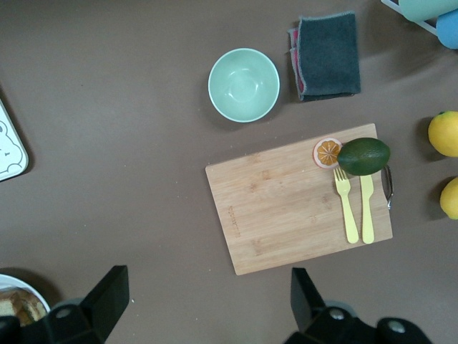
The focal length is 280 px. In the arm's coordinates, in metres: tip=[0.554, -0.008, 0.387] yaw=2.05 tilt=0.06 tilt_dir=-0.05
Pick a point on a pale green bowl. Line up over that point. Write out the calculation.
Pale green bowl: pixel (244, 80)
Going straight down, the gripper lands at: (229, 171)
Error right in the image: about 0.030 m
Error up in the image: about 0.167 m
Image right, in the arm's axes = (cos(yaw), sin(yaw)) = (cos(2.05), sin(2.05)) = (-0.461, 0.887)
Image up, in the arm's axes = (-sin(yaw), cos(yaw)) = (-0.887, -0.461)
Move = error right * image right + error up * image up = 0.030 * (-0.461, 0.887) + 0.167 * (-0.887, -0.461) = (-0.162, -0.050) m
Target = tip + move = (0.554, -0.008) + (-0.162, -0.050) = (0.392, -0.058) m
Distance to move = sqrt((-0.162)^2 + (-0.050)^2) = 0.170 m
Lined up before the move (within 0.02 m)? 0.170 >= 0.02, so no
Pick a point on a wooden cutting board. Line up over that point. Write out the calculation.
Wooden cutting board: pixel (279, 206)
Going straight down, the gripper lands at: (229, 171)
Error right in the image: about 0.098 m
Error up in the image: about -0.070 m
Image right, in the arm's axes = (cos(yaw), sin(yaw)) = (cos(2.05), sin(2.05)) = (-0.461, 0.887)
Image up, in the arm's axes = (-sin(yaw), cos(yaw)) = (-0.887, -0.461)
Move = error right * image right + error up * image up = 0.098 * (-0.461, 0.887) + (-0.070) * (-0.887, -0.461) = (0.017, 0.119) m
Target = tip + move = (0.554, -0.008) + (0.017, 0.119) = (0.571, 0.111) m
Distance to move = sqrt(0.017^2 + 0.119^2) = 0.120 m
Lined up before the move (within 0.02 m)? 0.120 >= 0.02, so no
